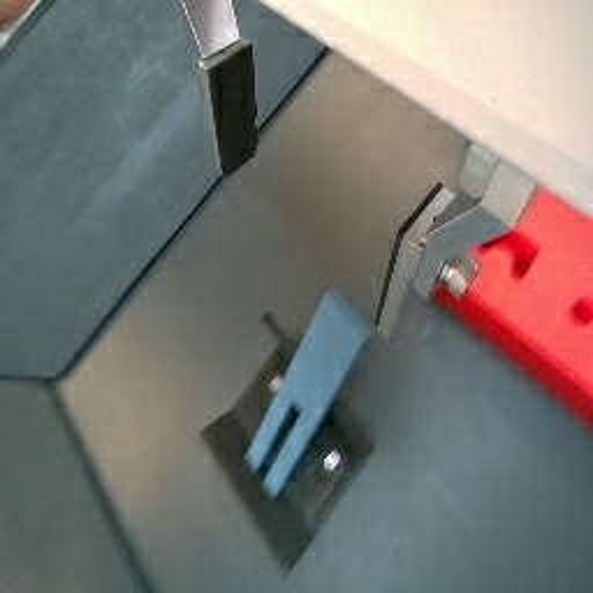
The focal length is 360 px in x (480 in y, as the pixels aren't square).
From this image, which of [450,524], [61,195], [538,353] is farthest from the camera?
[61,195]

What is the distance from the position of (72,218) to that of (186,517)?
0.269 meters

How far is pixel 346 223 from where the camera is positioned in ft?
1.297

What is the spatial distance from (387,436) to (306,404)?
0.313 ft

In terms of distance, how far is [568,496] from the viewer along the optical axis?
0.297 metres

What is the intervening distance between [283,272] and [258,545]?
0.206 m

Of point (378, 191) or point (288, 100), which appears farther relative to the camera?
point (288, 100)

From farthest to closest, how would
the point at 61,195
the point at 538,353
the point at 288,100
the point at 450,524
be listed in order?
the point at 288,100, the point at 61,195, the point at 450,524, the point at 538,353

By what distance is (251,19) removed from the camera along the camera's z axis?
41.7 cm

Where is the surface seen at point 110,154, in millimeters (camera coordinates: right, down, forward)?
(-198, -118, 395)

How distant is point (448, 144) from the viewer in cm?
39.2

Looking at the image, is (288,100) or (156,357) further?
(288,100)

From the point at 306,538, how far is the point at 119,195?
1.093ft

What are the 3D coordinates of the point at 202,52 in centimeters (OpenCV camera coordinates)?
(-3.3, -6.9, 13.5)

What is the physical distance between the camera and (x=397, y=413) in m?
0.339

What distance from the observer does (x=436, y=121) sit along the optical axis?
40.2cm

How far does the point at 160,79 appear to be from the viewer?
0.398 metres

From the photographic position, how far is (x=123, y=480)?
37.9 cm

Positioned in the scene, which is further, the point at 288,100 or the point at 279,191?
the point at 288,100

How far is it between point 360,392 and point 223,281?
175 millimetres

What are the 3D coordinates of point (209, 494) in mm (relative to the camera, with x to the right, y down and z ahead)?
(-79, 147, 357)

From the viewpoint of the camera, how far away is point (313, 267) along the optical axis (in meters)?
0.391

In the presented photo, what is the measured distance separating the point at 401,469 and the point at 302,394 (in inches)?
4.48
